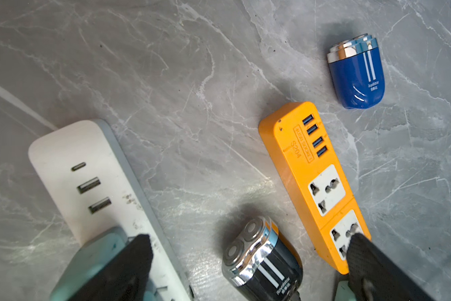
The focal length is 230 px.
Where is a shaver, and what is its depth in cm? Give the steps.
Pixel: (262, 267)
Edges: (236, 237), (294, 292)
Apparent size = sqrt((294 - 236)^2 + (292 - 237)^2) = 80 px
True size: about 6.8 cm
Depth = focal length * true size / apparent size = 230 * 6.8 / 80 = 19.6 cm
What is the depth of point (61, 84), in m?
0.160
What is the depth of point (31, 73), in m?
0.154
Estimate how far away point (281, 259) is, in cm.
19.1
